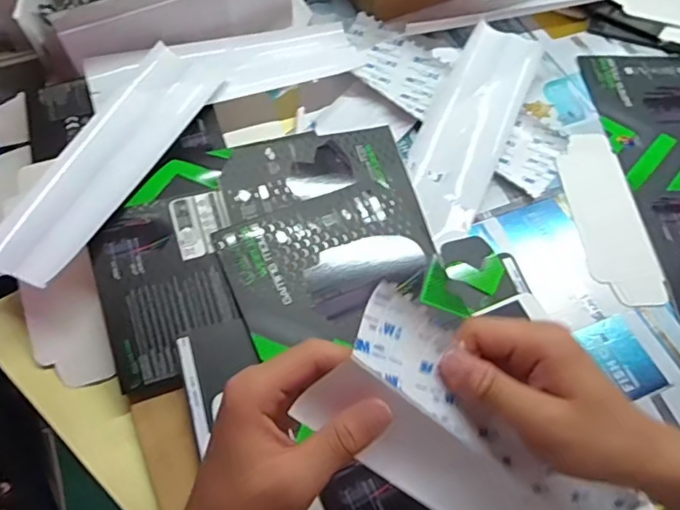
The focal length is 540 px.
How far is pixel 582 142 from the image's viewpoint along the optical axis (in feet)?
1.978

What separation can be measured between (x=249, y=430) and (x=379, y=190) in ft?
0.984

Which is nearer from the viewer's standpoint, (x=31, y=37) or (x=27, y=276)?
(x=27, y=276)

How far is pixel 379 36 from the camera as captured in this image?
659 millimetres

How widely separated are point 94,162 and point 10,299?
14.7 cm

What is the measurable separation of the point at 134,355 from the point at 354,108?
0.352 m

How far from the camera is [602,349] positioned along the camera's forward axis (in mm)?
485

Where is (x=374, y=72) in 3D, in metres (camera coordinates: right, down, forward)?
(0.040, -0.212, 0.635)

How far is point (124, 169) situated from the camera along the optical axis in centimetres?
48.7

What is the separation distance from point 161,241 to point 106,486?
0.202m

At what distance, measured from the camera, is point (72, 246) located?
1.428 ft

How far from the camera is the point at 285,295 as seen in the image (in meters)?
0.460

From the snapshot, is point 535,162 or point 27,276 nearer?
point 27,276

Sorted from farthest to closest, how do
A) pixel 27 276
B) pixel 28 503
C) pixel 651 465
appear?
pixel 28 503 > pixel 27 276 > pixel 651 465

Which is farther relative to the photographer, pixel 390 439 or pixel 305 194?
pixel 305 194

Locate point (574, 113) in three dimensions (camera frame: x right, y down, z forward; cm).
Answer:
(26.8, -16.2, 63.6)

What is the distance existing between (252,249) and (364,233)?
0.339 ft

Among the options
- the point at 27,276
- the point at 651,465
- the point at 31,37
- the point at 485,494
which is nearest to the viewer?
the point at 651,465

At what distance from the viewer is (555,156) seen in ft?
1.954

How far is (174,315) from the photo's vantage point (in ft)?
1.474

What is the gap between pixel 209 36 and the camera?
1.935ft

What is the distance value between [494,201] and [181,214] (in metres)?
0.312

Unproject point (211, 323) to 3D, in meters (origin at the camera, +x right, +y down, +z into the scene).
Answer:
(-0.110, 0.058, 0.451)
